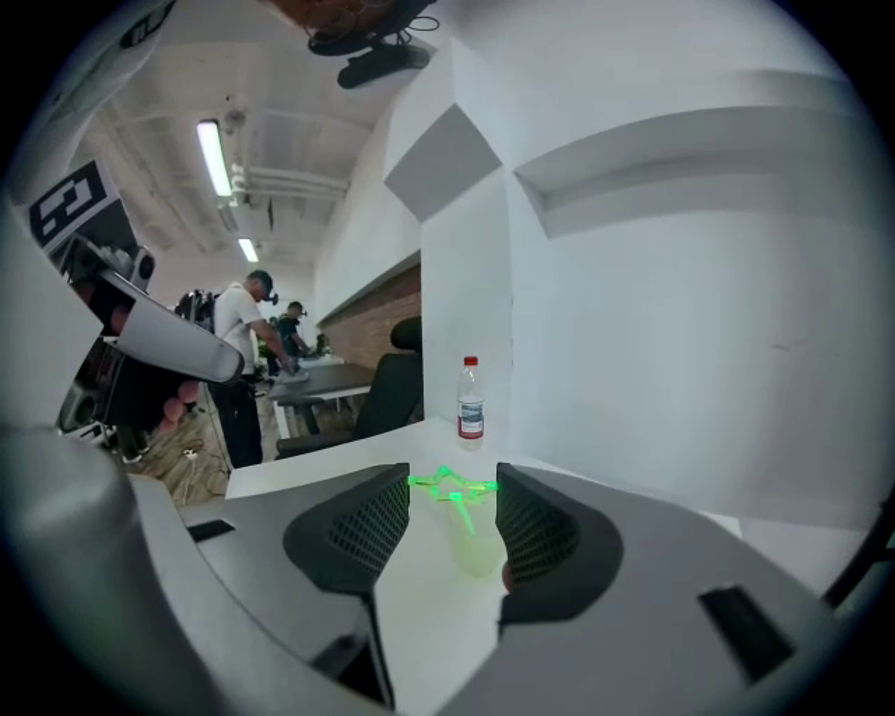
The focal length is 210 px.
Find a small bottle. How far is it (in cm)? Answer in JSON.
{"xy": [470, 402], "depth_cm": 45.2}
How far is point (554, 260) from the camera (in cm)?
54.0
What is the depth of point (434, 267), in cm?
68.0
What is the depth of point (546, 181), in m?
0.457
